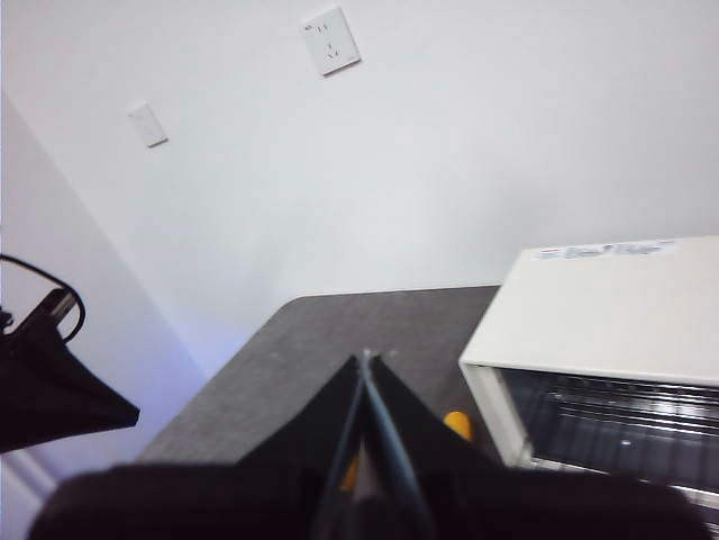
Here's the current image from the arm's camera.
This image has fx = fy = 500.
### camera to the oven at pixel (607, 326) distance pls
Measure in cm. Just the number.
46.3

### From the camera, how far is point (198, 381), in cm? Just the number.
172.9

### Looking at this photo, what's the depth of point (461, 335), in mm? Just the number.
879

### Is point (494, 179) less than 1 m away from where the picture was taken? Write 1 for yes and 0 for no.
1

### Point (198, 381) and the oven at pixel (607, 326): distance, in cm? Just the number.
153.3

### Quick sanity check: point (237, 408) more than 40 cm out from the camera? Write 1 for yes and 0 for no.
1

